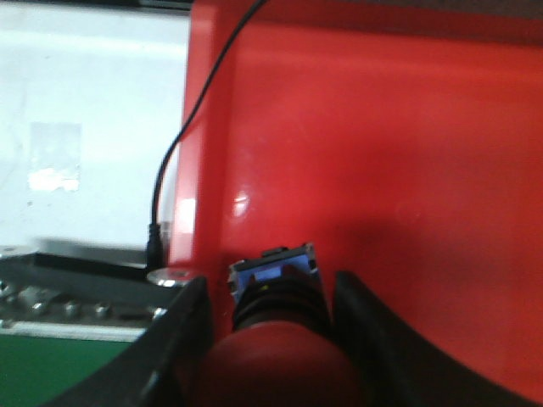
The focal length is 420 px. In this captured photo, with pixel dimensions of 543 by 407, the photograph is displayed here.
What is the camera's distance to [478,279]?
0.256 meters

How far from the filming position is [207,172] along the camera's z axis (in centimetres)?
23.7

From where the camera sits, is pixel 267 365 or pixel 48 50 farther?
pixel 48 50

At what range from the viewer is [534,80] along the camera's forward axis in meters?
0.254

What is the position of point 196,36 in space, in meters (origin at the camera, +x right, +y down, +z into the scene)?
(-0.040, -0.087, 0.231)

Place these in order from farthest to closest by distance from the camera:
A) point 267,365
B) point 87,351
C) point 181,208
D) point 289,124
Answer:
point 289,124 → point 181,208 → point 87,351 → point 267,365

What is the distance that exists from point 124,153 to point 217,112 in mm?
64

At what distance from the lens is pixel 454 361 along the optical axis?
7.2 cm

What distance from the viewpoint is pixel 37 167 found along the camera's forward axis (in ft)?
0.835

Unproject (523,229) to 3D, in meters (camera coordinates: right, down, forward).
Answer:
(0.154, 0.022, 0.255)

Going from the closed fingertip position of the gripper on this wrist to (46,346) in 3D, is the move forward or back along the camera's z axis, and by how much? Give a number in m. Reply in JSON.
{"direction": "forward", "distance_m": 0.069}

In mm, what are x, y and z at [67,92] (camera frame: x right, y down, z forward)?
(-122, -61, 256)

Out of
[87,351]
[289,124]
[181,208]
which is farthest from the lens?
[289,124]

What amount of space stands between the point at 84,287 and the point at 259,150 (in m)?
0.122

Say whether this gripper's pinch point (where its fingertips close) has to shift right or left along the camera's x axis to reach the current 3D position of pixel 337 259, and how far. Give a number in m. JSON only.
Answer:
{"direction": "right", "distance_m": 0.039}

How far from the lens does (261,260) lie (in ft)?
0.417

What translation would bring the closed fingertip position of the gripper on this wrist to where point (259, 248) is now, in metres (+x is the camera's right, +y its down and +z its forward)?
(-0.009, 0.001, 0.138)

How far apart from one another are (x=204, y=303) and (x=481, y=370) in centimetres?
23.0

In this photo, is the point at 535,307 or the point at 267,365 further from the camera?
the point at 535,307

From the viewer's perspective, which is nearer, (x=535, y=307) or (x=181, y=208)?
(x=181, y=208)

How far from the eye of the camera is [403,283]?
0.256 meters

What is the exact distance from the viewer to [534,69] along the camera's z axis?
0.254 metres

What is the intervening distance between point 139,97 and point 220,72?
53 mm

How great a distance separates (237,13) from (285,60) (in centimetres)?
3.8

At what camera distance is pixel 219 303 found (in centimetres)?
25.3

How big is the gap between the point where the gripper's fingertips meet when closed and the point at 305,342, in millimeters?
30

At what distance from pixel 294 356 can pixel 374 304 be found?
22 millimetres
